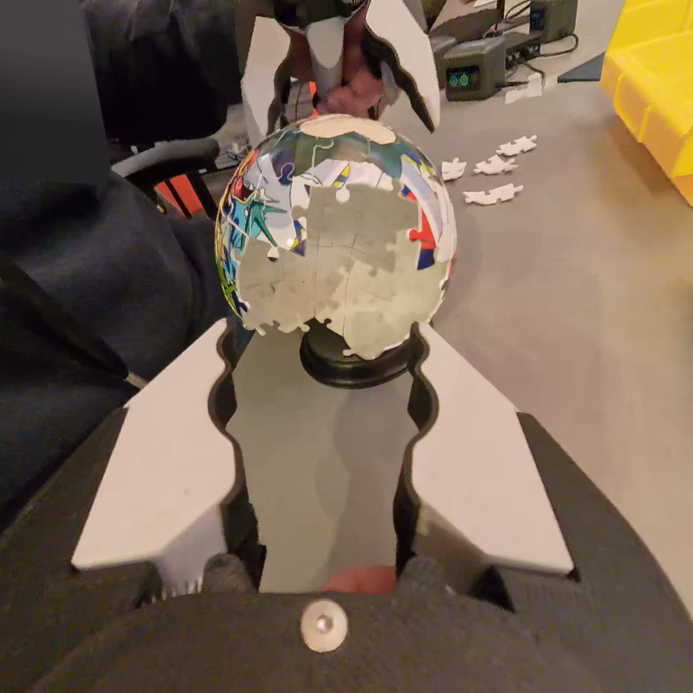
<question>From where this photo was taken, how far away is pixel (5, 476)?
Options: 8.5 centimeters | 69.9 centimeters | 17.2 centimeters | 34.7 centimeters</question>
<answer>17.2 centimeters</answer>
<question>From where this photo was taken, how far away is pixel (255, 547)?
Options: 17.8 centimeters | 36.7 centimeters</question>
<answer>17.8 centimeters</answer>
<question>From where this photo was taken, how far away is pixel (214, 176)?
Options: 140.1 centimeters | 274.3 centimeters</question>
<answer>274.3 centimeters</answer>
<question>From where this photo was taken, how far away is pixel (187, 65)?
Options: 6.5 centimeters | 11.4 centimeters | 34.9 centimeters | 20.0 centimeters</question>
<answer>34.9 centimeters</answer>
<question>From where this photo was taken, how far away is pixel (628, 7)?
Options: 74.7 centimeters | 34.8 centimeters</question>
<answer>34.8 centimeters</answer>
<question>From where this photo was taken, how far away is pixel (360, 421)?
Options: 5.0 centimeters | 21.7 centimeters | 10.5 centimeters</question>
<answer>21.7 centimeters</answer>
